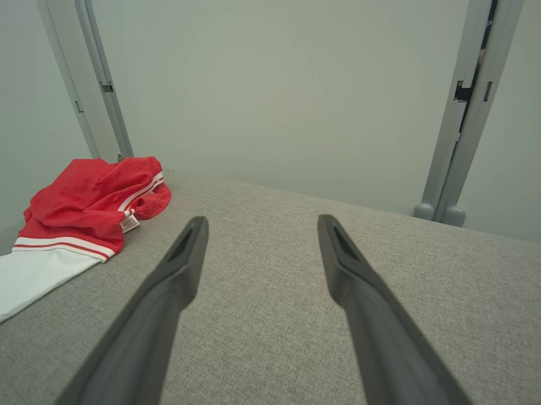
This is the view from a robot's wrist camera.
Question: Is the separation between the spot at (319, 318) and the camera under 4.8 inches? True or false?
Answer: False

Question: What's the camera depth reading for the spot at (316, 164), in inches?
Answer: The spot at (316, 164) sits about 25.5 inches away.

Question: What distance separates the spot at (32, 21) from the spot at (319, 318), in inches?
Answer: Estimated: 34.0 inches.

Question: In the actual world, the spot at (249, 324) is how far from the spot at (371, 165), in inches?
Answer: 18.9 inches

Question: Please give distance of the spot at (316, 164) from the spot at (537, 230). I need it in inches.
Answer: Looks like 17.2 inches.

